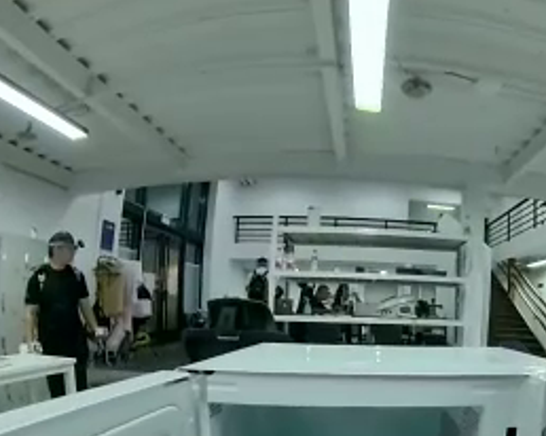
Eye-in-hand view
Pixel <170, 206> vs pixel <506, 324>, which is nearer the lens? pixel <506, 324>
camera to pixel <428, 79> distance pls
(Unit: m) 2.27
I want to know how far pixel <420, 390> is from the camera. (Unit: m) 0.24
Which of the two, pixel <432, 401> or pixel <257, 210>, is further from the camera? pixel <257, 210>
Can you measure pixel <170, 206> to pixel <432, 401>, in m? 5.86
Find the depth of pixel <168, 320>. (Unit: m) 5.30
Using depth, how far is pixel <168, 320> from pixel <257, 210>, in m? 2.24
